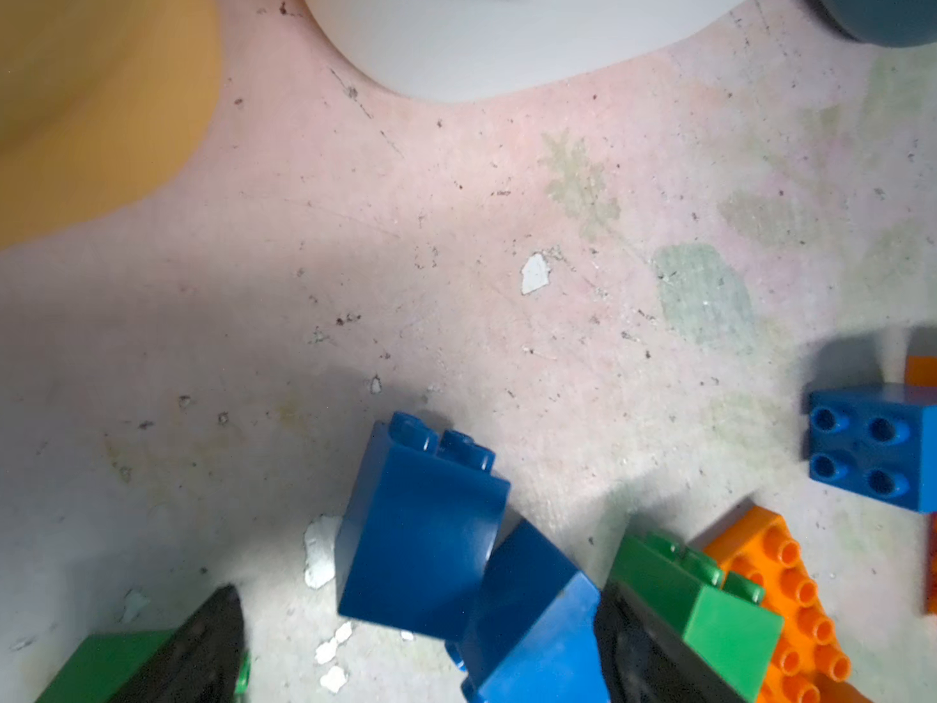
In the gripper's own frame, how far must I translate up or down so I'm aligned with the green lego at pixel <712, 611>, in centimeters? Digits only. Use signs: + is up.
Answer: -2.6
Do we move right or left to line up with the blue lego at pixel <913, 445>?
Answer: right
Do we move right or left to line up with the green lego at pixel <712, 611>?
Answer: right
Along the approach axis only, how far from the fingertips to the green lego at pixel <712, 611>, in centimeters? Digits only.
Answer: 1.5
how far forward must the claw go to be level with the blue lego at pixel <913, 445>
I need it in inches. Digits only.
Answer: 1.8
